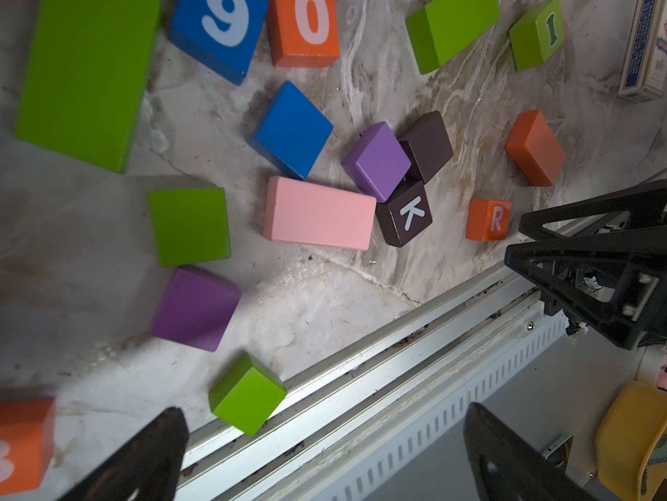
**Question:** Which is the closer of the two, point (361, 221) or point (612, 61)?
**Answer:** Point (361, 221)

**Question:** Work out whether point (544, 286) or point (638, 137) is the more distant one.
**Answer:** Point (638, 137)

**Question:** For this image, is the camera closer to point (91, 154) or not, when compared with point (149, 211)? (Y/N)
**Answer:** Y

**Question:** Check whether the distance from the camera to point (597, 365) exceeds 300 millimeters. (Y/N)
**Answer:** Y

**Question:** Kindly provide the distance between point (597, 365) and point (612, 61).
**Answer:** About 399 millimeters

